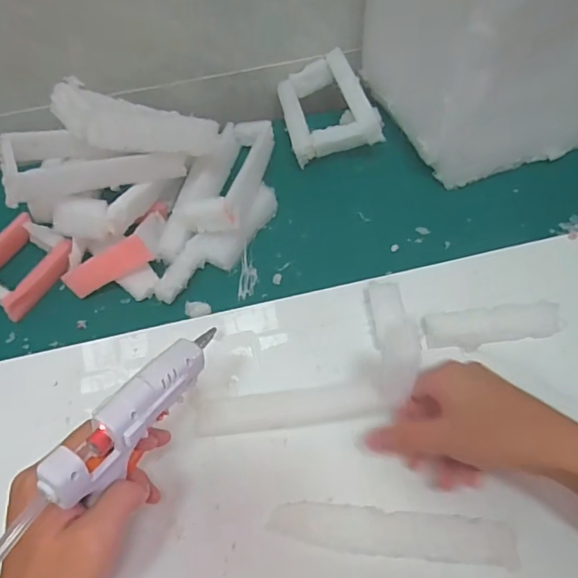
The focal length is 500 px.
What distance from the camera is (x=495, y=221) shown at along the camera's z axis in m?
0.54

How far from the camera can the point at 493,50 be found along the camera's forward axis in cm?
43.1

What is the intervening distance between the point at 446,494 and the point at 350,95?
17.07 inches

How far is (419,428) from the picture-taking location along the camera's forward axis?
35.2 centimetres

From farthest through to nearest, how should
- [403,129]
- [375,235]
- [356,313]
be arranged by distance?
[403,129] → [375,235] → [356,313]

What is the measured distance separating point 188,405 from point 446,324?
23.4cm

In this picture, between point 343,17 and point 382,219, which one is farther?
point 343,17

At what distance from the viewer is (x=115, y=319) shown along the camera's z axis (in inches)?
18.78

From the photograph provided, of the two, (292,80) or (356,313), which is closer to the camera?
(356,313)

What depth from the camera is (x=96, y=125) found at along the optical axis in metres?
0.45

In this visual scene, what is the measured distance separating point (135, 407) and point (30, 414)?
18.5 centimetres

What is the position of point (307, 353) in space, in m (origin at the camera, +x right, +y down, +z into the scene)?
(0.016, 0.057, 0.443)

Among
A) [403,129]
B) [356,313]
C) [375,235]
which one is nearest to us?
[356,313]

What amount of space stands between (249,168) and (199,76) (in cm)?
17.5

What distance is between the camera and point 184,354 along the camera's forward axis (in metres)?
0.32

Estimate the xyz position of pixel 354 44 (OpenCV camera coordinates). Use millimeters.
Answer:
(83, -308, 628)

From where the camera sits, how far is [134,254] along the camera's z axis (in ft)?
1.53

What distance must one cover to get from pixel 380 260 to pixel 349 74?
9.48 inches

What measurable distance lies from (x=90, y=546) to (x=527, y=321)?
38.2 cm

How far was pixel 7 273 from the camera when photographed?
50.8 centimetres

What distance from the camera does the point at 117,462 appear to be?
29.0 cm

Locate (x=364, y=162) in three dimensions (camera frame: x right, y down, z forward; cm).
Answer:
(8.8, -14.8, 58.2)
